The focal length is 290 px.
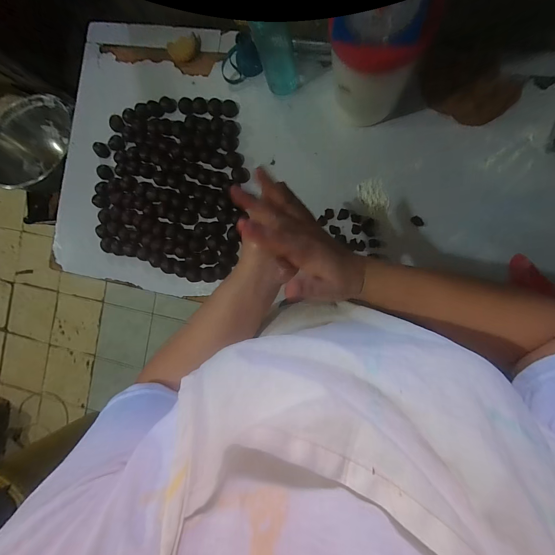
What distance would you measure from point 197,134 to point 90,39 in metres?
0.392

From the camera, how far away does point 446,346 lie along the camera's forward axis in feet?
0.753

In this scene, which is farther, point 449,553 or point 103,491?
point 103,491

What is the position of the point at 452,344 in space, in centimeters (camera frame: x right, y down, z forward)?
(14.2, 5.4, 23.3)

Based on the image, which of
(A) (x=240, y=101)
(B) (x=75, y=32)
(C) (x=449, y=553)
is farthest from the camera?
(B) (x=75, y=32)

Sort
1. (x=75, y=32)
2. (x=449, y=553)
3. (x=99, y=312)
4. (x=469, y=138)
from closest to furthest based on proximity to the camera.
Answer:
(x=449, y=553) < (x=469, y=138) < (x=75, y=32) < (x=99, y=312)

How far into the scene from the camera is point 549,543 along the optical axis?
12.8cm

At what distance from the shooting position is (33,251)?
1700 mm

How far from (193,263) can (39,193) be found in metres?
0.640

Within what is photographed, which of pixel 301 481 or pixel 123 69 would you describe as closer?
pixel 301 481

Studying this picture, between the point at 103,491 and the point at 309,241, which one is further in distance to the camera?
the point at 309,241

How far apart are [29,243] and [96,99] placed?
1.426 m

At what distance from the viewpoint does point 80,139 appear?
29.06 inches

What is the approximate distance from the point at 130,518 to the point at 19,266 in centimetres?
218.6

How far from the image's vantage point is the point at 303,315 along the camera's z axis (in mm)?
353

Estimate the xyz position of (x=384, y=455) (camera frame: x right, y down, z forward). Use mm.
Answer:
(61, 101, 163)

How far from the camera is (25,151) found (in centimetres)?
90.0

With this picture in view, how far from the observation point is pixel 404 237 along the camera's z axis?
2.031 feet

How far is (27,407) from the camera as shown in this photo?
1881 millimetres

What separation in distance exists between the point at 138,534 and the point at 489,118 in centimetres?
80.0

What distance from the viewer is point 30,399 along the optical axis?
1.880m

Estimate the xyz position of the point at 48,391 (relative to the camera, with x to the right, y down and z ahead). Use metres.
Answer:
(-1.455, 0.723, 1.811)

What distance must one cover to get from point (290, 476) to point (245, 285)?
0.206 m
